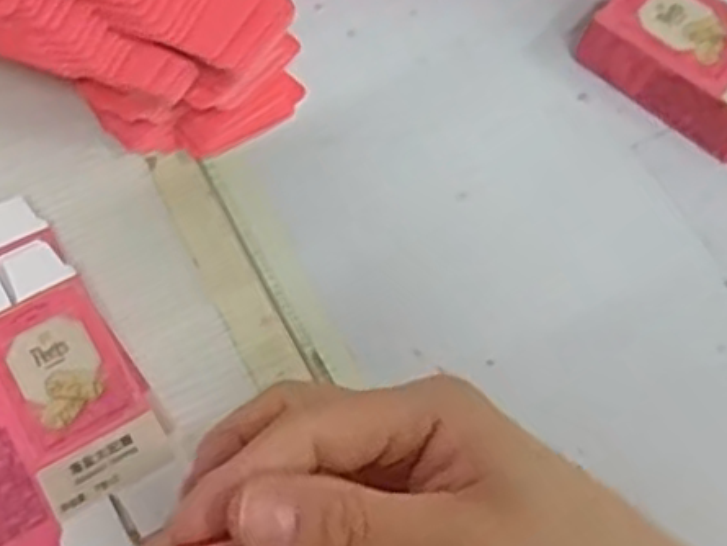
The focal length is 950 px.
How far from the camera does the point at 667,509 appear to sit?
40.0 cm

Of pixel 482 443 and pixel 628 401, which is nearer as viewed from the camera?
pixel 482 443

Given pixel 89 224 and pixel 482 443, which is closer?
pixel 482 443

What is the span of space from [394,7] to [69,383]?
0.837ft

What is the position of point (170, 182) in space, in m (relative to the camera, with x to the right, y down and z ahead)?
(-0.090, -0.042, 0.439)

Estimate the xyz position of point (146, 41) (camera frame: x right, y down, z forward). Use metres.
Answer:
(-0.094, -0.100, 0.404)

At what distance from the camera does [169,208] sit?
0.434 metres

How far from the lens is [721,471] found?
40.9cm

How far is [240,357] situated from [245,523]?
189 millimetres

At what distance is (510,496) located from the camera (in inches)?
9.35

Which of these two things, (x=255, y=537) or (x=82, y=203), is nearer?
(x=255, y=537)

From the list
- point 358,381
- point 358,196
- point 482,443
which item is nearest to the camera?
point 482,443

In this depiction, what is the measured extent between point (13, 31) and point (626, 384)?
0.302 metres

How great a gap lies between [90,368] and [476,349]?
0.536 feet

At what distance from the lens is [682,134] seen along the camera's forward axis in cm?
47.5

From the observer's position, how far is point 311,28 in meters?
0.478

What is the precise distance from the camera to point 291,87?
1.507ft

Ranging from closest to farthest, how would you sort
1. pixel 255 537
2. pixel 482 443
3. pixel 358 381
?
pixel 255 537
pixel 482 443
pixel 358 381

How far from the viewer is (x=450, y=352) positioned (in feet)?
1.369

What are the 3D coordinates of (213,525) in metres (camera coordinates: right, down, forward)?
(-0.036, 0.060, 0.227)

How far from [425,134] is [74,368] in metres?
0.201

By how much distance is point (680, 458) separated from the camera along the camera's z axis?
40.7 cm

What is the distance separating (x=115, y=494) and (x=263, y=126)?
181mm
